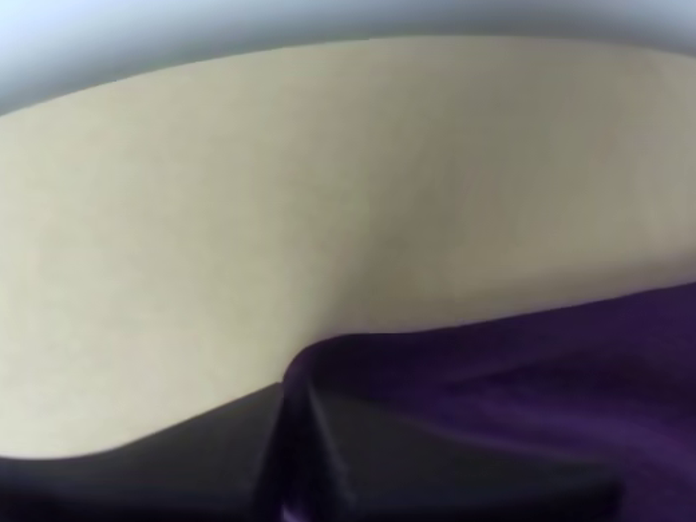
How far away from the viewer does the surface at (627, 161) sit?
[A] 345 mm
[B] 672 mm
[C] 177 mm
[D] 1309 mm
[C]
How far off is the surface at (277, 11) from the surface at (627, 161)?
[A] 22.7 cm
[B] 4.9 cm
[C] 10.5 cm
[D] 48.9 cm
[A]
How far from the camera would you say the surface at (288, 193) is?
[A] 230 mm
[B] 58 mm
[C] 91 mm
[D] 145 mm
[D]
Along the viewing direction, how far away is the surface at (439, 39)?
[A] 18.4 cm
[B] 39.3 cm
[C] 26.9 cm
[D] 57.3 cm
[A]
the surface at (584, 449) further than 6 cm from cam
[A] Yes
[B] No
[A]
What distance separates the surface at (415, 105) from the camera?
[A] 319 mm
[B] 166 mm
[B]
